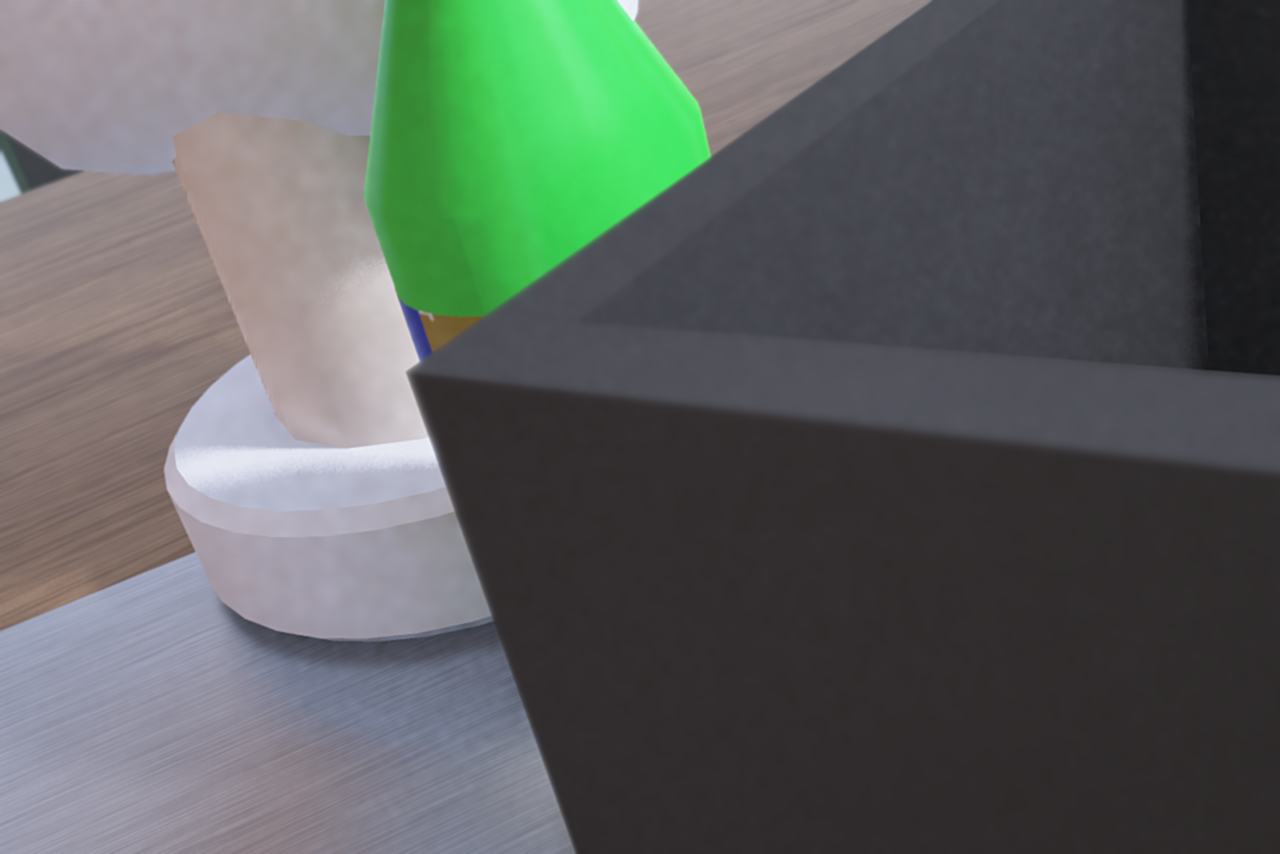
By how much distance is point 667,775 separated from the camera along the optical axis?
14.0cm

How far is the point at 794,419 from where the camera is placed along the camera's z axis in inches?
4.17

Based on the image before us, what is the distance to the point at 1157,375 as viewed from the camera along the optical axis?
9.8 centimetres

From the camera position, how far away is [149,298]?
0.58m

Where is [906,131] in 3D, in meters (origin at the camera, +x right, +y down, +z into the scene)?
(0.034, -0.037, 0.179)

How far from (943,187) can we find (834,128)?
3.0cm

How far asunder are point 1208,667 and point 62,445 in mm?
433

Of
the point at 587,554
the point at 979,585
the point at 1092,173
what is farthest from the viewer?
the point at 1092,173

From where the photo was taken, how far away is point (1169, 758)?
0.10 m

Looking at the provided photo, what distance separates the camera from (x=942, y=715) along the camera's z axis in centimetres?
11.3

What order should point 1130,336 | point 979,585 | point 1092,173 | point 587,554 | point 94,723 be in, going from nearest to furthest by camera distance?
point 979,585, point 587,554, point 1092,173, point 1130,336, point 94,723

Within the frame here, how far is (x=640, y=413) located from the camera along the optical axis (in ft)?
0.38

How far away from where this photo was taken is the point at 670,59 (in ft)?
2.38

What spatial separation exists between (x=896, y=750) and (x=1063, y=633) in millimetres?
23

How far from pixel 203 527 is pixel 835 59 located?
1.401 ft

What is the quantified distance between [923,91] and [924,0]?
1.845 feet

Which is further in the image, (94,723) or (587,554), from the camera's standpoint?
(94,723)

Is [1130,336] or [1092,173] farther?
[1130,336]

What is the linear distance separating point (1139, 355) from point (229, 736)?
0.20 m

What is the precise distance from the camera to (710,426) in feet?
0.37

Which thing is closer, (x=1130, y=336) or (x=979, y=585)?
(x=979, y=585)

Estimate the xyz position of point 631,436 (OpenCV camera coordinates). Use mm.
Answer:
(-1, 1, 117)

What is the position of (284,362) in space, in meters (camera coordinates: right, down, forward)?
(-0.080, -0.015, 0.319)
